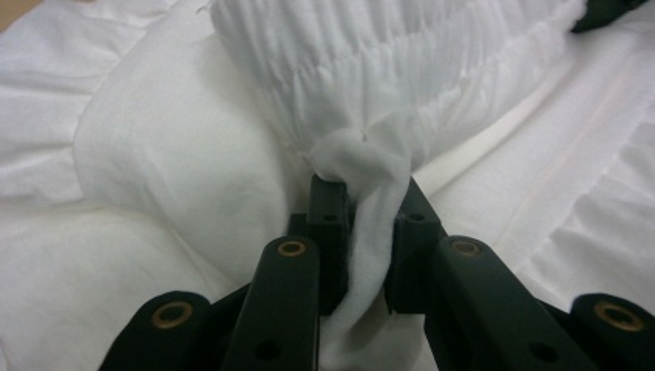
What is the depth separation between the spot at pixel [315, 282] and the spot at pixel [606, 200], the farther of the two in metres?
0.056 m
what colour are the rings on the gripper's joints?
a brassy gold colour
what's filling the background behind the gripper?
it's mostly loose, rumpled cloth with gathered, ruffled parts.
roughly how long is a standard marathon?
about 42 km, or 26 miles
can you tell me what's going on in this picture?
a robot gripper is pinching a fold of white gathered fabric between its two fingers.
Of the white garment at [363, 166] and the spot at pixel [172, 133], which has the smaller depth?
The white garment at [363, 166]
In terms of depth, which comes first from the camera: the spot at pixel [461, 159] or the spot at pixel [328, 220]?
The spot at pixel [328, 220]
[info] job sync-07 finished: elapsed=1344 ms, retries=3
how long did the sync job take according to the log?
the job took 1344 ms.
